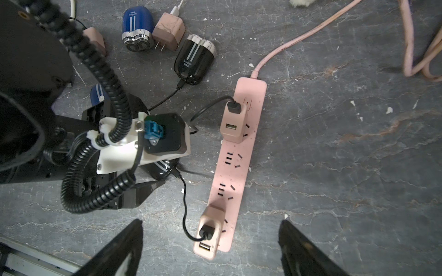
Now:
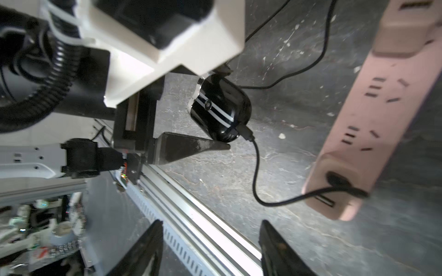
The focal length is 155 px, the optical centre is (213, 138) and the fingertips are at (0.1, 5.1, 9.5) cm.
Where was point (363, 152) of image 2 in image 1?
[229, 200]
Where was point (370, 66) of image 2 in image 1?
[225, 145]
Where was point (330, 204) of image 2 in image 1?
[208, 248]
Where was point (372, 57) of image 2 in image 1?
[225, 140]
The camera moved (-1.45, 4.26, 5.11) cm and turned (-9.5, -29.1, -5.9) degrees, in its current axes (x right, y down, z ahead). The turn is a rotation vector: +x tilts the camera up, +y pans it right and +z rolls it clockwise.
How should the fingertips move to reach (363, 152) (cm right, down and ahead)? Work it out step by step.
In image 1: (229, 200)
Lens distortion: small
Corrected for the turn = (229, 200) rotated by (9.5, 29.1, 5.9) degrees = (311, 186)
Shift in x = 311 − 363 = -52 px
Pixels from centre = 311 − 213 = 98 px
Depth = (focal length × move right − pixels from centre × move ahead) / shift = (155 × (-1.45) − 98 × 5.11) / (-52) = (-224.75 − 500.78) / (-52) = -725.53 / (-52) = 14.0 cm
Right of the camera ≈ 13.7 cm
Down from the camera ≈ 1.2 cm
From the fingertips = (right, down, depth) − fingertips = (13.7, 1.2, 14.0) − (0.1, 5.1, 9.5) = (13.6, -3.9, 4.5) cm
Between the fingers? no
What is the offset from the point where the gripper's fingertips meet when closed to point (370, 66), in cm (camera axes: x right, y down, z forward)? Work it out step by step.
In image 1: (225, 145)
Lens distortion: small, but non-square pixels can throw off triangulation
Estimated depth ≈ 14.0 cm
Right of the camera ≈ 14.3 cm
Down from the camera ≈ -6.1 cm
From the fingertips = (right, down, depth) − fingertips = (14.3, -6.1, 14.0) − (0.1, 5.1, 9.5) = (14.2, -11.2, 4.5) cm
Between the fingers? no
